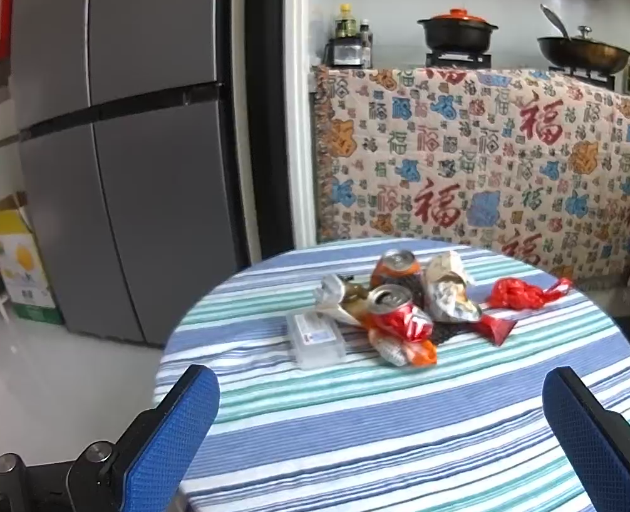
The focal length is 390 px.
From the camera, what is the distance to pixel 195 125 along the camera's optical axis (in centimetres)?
92.0

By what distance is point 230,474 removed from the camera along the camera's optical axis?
354mm

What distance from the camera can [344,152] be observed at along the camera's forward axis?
0.916 meters

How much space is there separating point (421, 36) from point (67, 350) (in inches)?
72.18

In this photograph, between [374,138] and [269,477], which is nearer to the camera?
[269,477]

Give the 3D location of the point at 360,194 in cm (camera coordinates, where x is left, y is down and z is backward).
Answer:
(-11.0, -15.1, -95.1)

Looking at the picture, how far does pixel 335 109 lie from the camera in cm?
88.0

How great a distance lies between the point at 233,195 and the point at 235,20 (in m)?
0.447

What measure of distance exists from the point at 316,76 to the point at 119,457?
914 millimetres

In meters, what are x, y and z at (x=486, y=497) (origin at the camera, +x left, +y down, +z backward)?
(-0.156, 0.235, -0.297)

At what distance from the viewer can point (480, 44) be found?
983mm

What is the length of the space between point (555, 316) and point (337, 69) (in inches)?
27.90

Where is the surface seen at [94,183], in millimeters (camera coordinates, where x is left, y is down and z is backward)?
(677, -214, -1033)

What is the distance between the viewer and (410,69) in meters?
0.811

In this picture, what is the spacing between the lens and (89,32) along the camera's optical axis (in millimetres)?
802

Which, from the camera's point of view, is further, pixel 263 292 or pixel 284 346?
pixel 263 292

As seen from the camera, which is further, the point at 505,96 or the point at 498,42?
the point at 498,42

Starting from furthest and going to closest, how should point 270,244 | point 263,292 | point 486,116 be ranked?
point 270,244, point 486,116, point 263,292

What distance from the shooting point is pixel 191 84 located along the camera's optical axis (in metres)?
0.862

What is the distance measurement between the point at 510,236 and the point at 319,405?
29.75 inches

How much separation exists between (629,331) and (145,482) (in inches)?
57.46

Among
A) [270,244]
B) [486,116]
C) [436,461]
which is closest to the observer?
[436,461]

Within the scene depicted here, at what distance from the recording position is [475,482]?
316 millimetres
